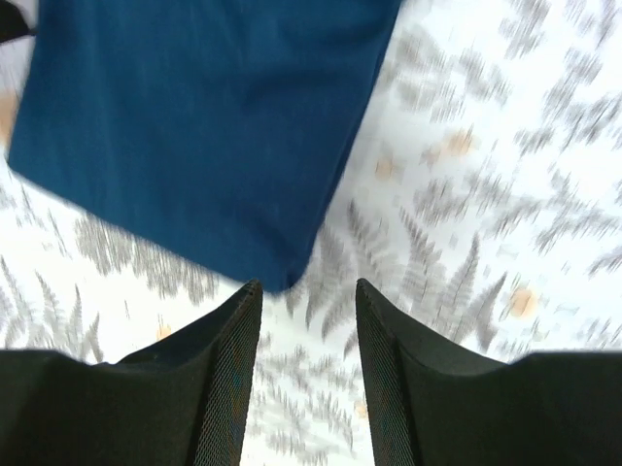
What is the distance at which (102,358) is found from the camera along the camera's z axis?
0.992 feet

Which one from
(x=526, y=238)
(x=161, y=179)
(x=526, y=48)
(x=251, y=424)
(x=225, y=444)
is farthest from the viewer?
(x=251, y=424)

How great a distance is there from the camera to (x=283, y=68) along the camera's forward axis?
0.200 metres

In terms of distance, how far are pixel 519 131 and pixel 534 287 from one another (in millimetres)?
86

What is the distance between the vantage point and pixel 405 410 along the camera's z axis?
0.068 meters

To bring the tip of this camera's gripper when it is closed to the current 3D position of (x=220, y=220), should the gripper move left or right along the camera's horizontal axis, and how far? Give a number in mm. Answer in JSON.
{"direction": "left", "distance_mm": 52}

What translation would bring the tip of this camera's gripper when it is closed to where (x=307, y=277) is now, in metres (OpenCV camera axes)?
(-0.001, 0.006, 0.093)

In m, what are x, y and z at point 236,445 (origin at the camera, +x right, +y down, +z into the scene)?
(-0.020, 0.055, 0.099)

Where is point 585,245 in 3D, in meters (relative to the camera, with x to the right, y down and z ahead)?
(0.145, 0.004, 0.200)

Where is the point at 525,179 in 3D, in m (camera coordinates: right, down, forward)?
(0.113, -0.031, 0.199)

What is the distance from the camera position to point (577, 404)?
31mm

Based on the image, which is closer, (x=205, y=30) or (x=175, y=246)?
(x=205, y=30)

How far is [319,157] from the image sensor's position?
0.209 meters

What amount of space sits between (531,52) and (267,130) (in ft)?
0.456

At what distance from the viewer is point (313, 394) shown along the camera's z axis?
10.32 inches

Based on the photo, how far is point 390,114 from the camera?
20.8 cm

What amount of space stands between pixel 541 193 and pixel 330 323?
142 mm

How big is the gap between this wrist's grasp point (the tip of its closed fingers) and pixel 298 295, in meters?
0.100

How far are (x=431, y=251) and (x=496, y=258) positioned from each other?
1.39 inches

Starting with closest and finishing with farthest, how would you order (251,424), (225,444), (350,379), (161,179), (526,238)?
(225,444), (526,238), (161,179), (350,379), (251,424)

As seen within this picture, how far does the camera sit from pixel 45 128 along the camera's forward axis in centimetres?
24.6

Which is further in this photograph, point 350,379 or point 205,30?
point 350,379

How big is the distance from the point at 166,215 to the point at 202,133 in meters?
0.054

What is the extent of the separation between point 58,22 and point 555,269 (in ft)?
1.074

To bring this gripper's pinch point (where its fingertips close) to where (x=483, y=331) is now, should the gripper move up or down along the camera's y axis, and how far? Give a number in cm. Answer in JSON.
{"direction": "down", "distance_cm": 3.6}

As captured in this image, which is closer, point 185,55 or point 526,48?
point 526,48

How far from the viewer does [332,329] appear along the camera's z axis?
0.810ft
